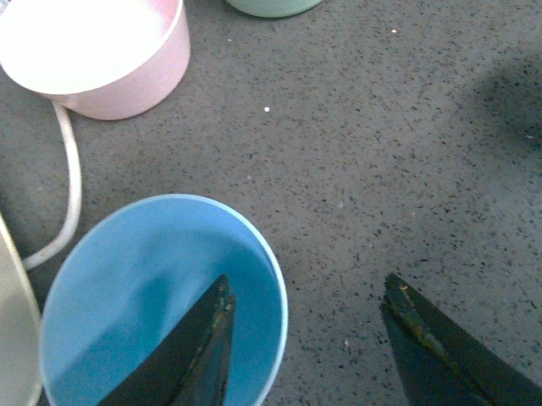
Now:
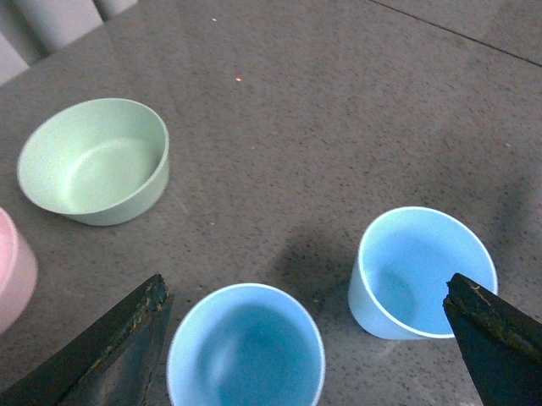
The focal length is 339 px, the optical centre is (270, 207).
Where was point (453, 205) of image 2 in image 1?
out of view
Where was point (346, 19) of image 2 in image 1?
out of view
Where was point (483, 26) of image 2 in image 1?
out of view
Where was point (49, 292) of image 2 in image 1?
[200, 77]
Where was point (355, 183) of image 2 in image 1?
out of view
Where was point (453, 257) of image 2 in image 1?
out of view
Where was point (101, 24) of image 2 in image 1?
out of view
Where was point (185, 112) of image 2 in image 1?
out of view
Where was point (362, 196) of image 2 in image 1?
out of view
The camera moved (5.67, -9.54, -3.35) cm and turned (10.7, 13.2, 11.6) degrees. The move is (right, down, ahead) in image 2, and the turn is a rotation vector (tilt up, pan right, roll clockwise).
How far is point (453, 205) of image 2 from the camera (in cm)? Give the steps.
Match in image 1: out of view, so can't triangulate
Estimated depth: about 29.6 cm
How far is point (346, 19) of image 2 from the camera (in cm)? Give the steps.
Match in image 1: out of view, so can't triangulate
Estimated depth: about 42.6 cm
